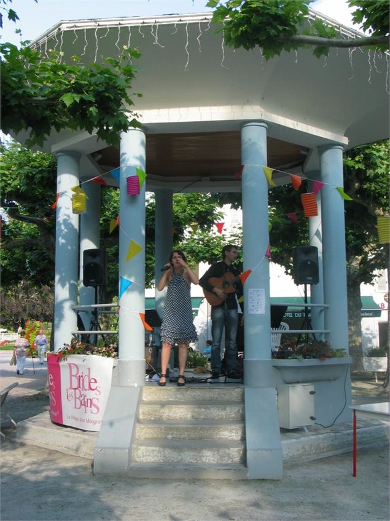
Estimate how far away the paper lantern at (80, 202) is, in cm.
925.0
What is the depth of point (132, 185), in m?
8.31
